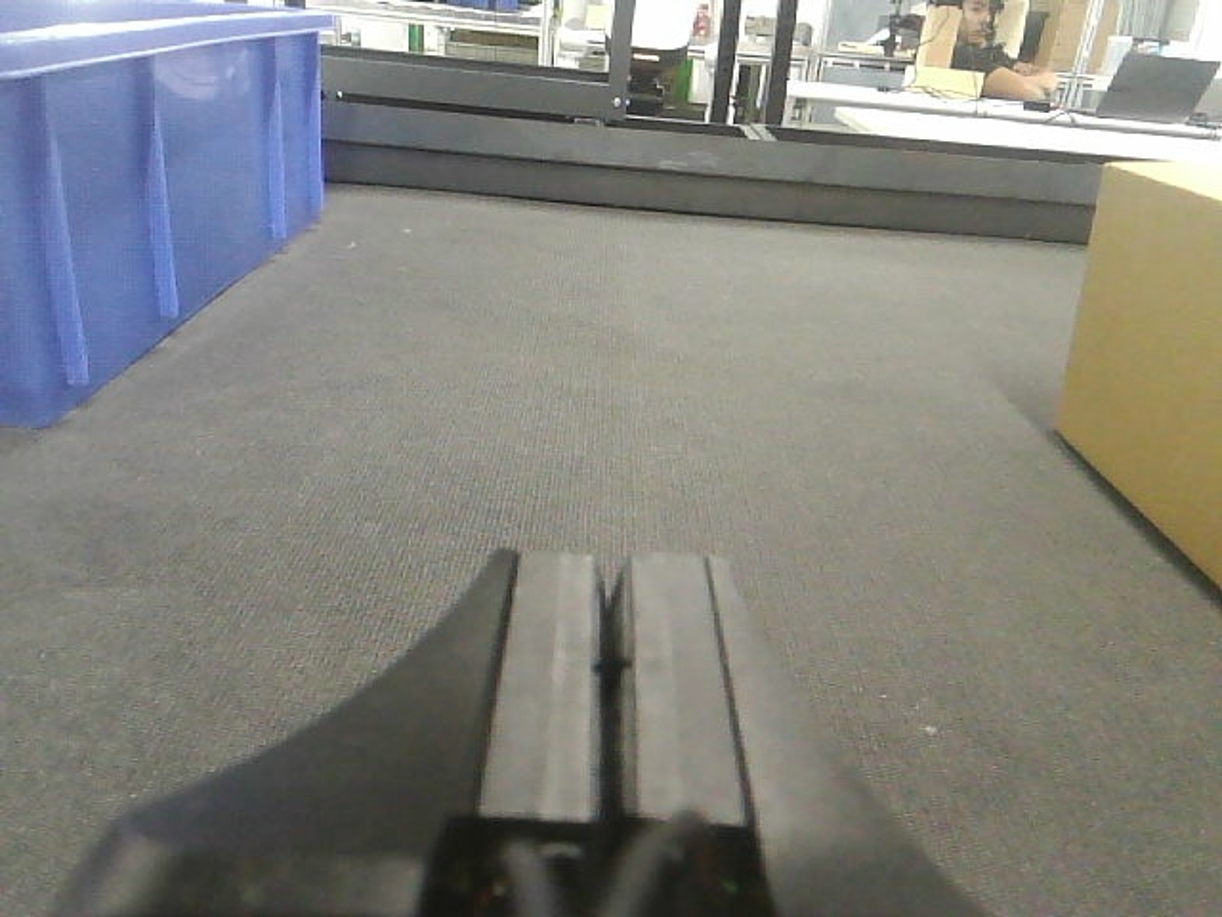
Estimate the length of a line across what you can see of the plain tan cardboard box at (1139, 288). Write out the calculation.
Physical span ~ 16.2 cm
Edge pixels: (1139, 165), (1139, 509)
Span in pixels = 509 - 165 = 344 px
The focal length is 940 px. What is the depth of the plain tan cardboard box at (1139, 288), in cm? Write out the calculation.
Distance = focal length * physical span / span in pixels = 940 * 16.2 / 344 = 44.3 cm
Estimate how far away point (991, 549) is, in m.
0.405
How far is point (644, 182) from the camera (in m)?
0.944
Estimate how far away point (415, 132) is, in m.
0.925
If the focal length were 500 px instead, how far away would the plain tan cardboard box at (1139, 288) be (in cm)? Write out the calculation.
Distance = focal length * physical span / span in pixels = 500 * 16.2 / 344 = 23.5 cm
